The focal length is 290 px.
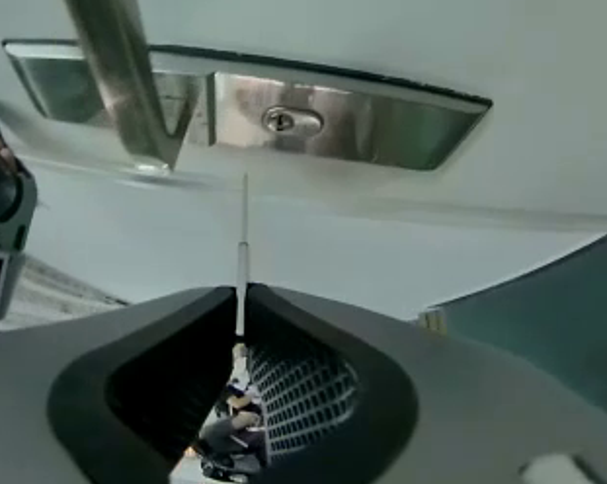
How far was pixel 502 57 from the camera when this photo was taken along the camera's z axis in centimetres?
11.7

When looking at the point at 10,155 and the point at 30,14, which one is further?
the point at 10,155

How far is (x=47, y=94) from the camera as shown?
0.131m

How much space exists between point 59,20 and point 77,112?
0.075 m

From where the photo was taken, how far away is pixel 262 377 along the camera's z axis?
0.116m

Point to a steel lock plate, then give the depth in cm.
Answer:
(283,120), 15.3 cm

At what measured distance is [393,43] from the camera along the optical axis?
0.373ft

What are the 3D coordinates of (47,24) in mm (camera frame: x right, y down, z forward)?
(-131, -105, 87)

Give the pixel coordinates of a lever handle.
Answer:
(110,30)

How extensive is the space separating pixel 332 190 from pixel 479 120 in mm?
115

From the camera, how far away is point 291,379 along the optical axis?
98 mm

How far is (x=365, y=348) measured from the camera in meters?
0.078

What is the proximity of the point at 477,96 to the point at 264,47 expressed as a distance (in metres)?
0.119

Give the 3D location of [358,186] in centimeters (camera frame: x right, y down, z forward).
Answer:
(4.2, -4.1, 22.5)

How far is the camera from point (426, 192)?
9.22 inches

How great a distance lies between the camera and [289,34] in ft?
0.357

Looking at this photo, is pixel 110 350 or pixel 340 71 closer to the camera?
pixel 110 350

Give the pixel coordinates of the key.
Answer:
[242, 244]

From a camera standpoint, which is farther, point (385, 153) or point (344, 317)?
point (385, 153)
